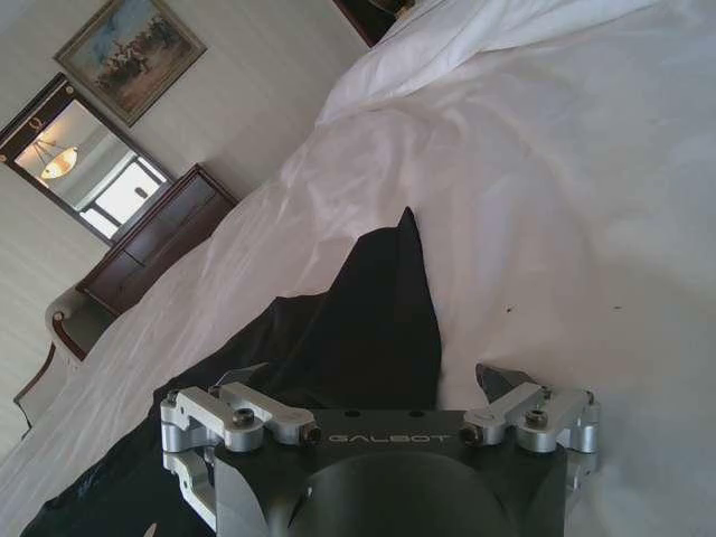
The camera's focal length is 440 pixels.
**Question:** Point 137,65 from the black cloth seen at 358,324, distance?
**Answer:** About 137.3 inches apart.

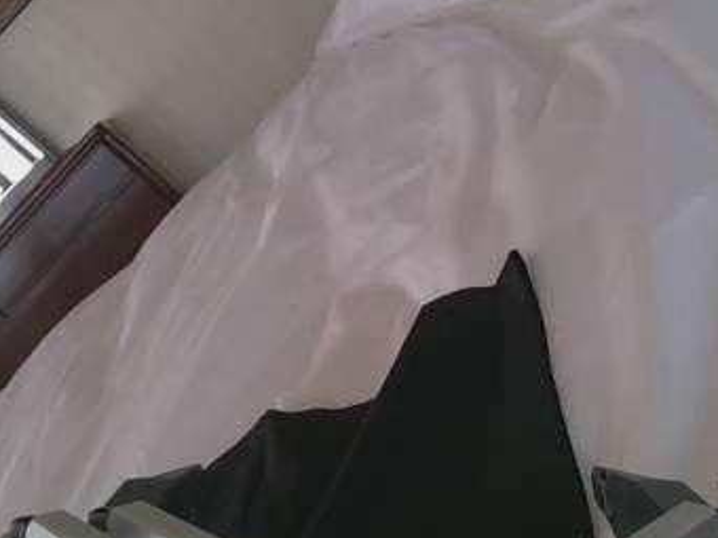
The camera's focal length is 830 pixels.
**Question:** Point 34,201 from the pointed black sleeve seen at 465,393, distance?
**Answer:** About 114.6 inches apart.

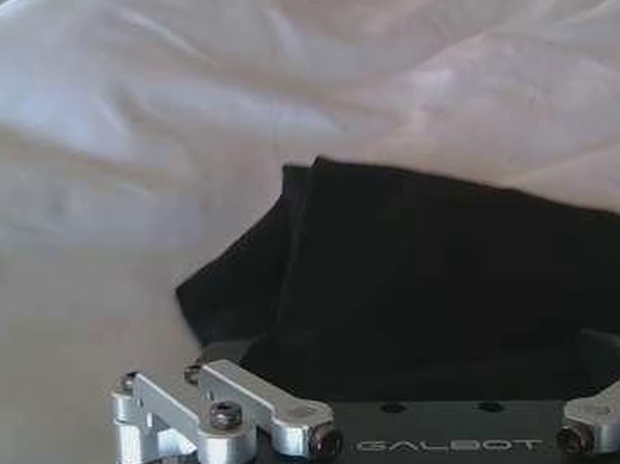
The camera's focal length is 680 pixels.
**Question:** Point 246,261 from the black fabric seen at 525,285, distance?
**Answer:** About 4.2 inches apart.

